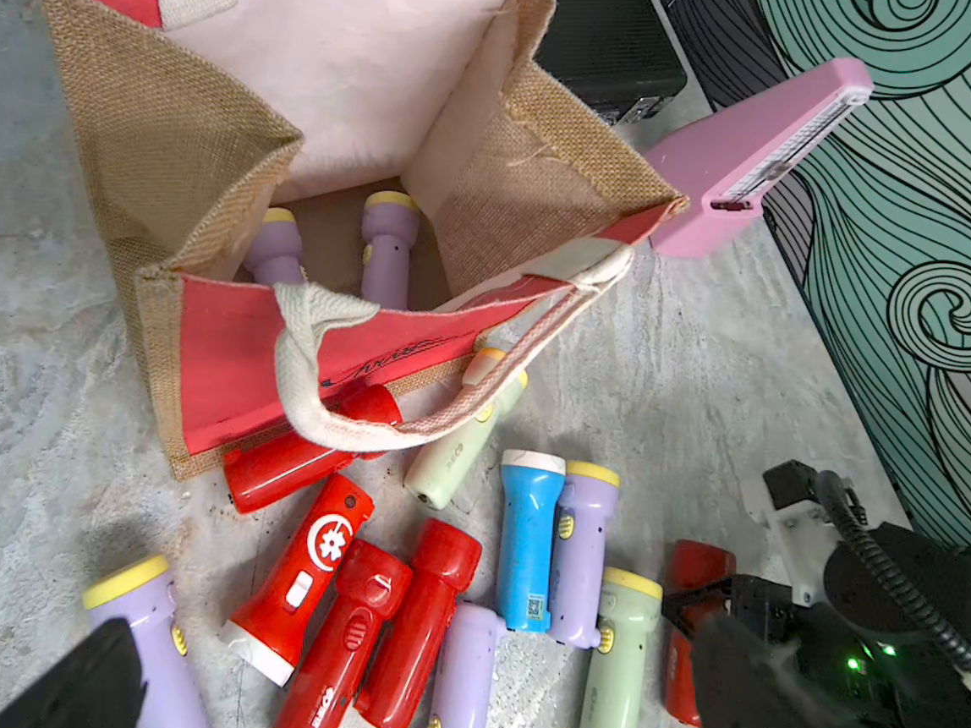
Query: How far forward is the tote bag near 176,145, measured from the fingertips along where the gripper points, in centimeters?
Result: 21.0 centimeters
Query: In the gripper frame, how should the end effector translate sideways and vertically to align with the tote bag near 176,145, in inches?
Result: 4.4 inches left, then 1.3 inches up
